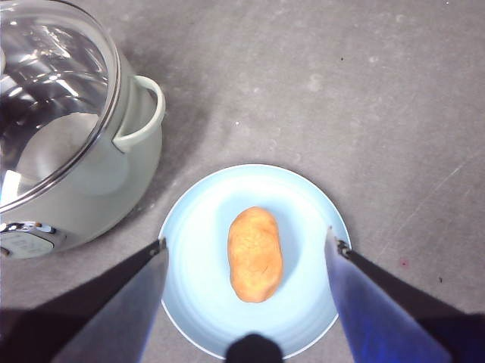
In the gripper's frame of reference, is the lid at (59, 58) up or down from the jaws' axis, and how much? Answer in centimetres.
Up by 6.1 cm.
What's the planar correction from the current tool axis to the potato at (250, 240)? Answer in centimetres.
Right by 0.2 cm, down by 9.3 cm.
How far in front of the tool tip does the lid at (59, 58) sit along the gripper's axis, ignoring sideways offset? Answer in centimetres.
29.4 cm.
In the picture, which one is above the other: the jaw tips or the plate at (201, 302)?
The jaw tips.
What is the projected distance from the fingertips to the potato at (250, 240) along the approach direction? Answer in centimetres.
15.9 cm.
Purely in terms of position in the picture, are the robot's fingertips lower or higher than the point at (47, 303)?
Higher.
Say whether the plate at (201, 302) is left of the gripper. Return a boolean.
True
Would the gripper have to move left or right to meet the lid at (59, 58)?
Left.
